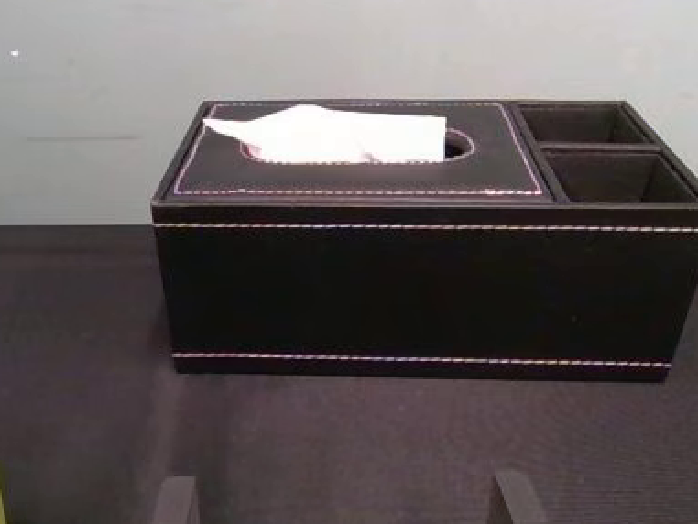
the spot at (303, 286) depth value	326 millimeters
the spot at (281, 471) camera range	304 millimeters
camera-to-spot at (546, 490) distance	299 millimeters
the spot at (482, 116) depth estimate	387 millimeters
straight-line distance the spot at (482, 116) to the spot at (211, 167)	148 millimeters
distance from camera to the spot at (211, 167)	334 millimeters
